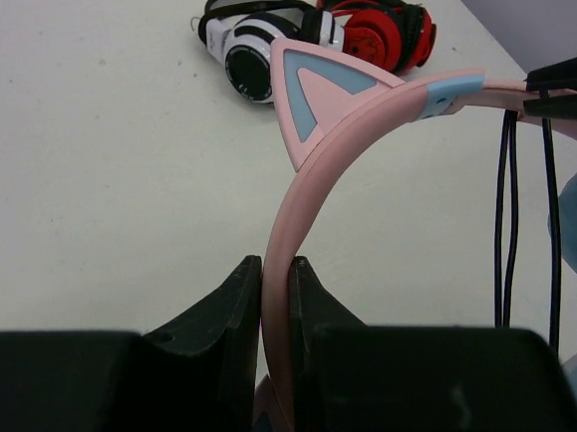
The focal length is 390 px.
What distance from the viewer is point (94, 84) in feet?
1.470

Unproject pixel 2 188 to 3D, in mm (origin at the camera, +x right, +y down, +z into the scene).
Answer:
(-273, -26, 369)

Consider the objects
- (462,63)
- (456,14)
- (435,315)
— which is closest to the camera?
(435,315)

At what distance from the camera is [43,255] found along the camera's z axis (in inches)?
13.74

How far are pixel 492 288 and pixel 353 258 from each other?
0.553ft

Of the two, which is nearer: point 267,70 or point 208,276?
point 208,276

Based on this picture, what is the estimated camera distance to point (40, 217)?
1.194 ft

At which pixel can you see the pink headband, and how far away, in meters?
(290, 203), 0.129 meters

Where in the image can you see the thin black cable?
[513, 226]

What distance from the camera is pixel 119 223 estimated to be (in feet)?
1.240

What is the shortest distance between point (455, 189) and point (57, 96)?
484 mm

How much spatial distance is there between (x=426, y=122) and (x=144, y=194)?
38.0cm

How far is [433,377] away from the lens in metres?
0.031

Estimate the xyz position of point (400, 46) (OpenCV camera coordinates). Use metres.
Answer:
(0.143, -0.217, 0.498)

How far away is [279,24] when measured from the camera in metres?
0.417

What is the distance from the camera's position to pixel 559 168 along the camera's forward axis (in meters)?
0.556

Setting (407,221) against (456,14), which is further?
(456,14)

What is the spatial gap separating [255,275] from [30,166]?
1.198 ft

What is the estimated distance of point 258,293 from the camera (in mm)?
128
